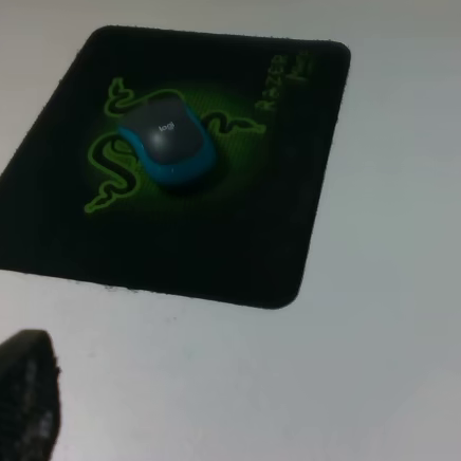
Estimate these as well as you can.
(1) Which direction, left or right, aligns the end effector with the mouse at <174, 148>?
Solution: left
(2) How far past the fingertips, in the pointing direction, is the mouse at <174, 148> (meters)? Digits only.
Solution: 0.348
